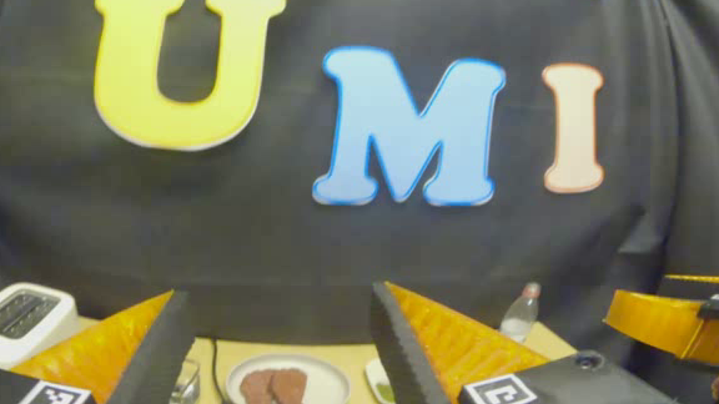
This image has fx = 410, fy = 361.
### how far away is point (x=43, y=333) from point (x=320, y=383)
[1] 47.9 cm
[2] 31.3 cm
1

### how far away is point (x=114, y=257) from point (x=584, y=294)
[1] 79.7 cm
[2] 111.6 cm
2

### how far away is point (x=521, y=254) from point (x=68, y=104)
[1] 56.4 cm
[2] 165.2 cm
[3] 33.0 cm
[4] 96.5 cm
4

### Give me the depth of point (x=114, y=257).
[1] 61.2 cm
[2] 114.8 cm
1

